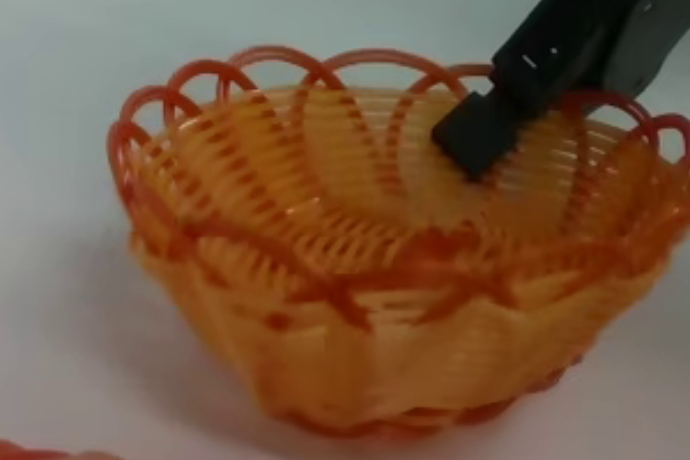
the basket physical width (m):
0.116
